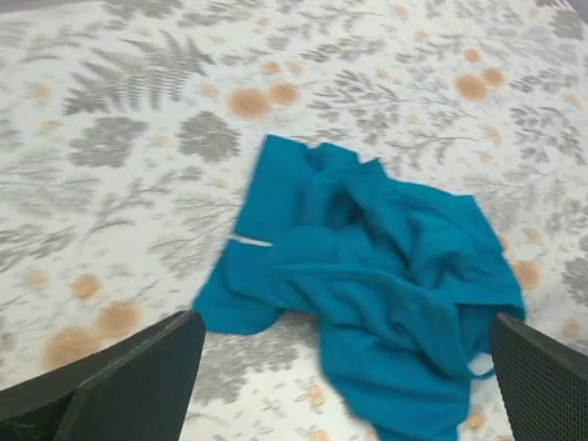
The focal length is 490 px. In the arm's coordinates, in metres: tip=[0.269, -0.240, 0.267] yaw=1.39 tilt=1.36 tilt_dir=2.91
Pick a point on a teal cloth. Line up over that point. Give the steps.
Teal cloth: at (405, 279)
Spot straight below the gripper: (274, 438)
Gap right in the picture ≈ 0.088 m
Gap up in the picture ≈ 0.112 m
Picture right, in the arm's axes = (cos(yaw), sin(yaw)) = (cos(1.39), sin(1.39)) = (0.180, 0.984)
Picture up, in the arm's axes = (-sin(yaw), cos(yaw)) = (-0.984, 0.180)
Move = gap right × picture right + gap up × picture up = 0.088 × (0.180, 0.984) + 0.112 × (-0.984, 0.180) = (-0.094, 0.107) m
Target = tip + move = (0.269, -0.240) + (-0.094, 0.107) = (0.175, -0.133) m
Length of the move = √((-0.094)² + 0.107²) = 0.142 m
Lined up to begin with (within 0.02 m)? 0.142 ≥ 0.02, so no
